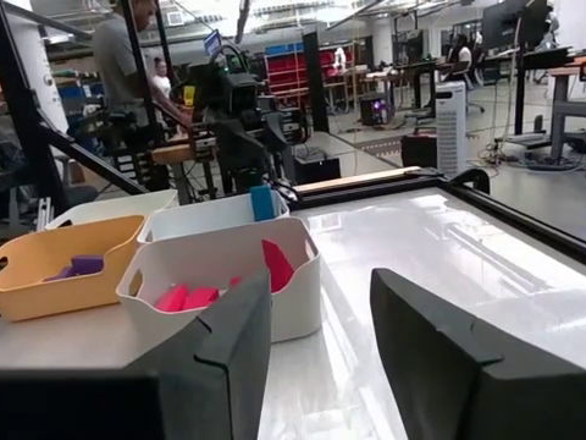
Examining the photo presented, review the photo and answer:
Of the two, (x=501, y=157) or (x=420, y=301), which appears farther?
(x=501, y=157)

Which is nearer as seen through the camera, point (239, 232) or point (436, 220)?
point (239, 232)

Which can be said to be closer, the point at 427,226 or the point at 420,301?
the point at 420,301

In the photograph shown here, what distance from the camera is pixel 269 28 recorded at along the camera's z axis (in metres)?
3.59

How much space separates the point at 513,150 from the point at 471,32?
3.627 ft

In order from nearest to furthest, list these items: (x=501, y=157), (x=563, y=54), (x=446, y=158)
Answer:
(x=446, y=158) → (x=563, y=54) → (x=501, y=157)

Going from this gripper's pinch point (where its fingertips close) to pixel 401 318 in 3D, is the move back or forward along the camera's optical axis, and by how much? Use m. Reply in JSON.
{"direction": "back", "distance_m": 0.025}

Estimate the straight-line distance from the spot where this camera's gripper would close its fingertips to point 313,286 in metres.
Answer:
0.26

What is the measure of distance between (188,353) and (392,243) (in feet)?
1.68

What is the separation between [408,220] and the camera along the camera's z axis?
2.038ft

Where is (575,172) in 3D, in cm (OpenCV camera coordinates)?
(217.0, -36.1, 312.5)

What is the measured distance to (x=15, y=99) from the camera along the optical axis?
2.073 feet

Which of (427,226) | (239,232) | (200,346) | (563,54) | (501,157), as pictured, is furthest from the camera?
(501,157)

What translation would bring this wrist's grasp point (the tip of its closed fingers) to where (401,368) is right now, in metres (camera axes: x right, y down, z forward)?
(0.016, 0.013, -0.024)

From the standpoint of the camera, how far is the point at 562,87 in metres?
3.08

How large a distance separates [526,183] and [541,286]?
119.80 inches

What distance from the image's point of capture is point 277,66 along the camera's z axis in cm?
367.7

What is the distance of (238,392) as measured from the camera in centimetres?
6.8

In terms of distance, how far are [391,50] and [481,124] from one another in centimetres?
109.0

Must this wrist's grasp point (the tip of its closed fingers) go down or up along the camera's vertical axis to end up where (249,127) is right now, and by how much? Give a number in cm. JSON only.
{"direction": "up", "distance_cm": 14.9}

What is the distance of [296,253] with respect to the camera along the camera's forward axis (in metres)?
0.47

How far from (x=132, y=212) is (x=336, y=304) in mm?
485

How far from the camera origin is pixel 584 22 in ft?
9.71

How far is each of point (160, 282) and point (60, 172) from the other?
1.462ft

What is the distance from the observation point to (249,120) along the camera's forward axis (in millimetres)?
569

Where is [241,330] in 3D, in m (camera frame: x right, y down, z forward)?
(-0.009, 0.019, 0.070)

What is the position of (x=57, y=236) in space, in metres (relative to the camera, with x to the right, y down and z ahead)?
(-0.369, 0.026, 0.615)
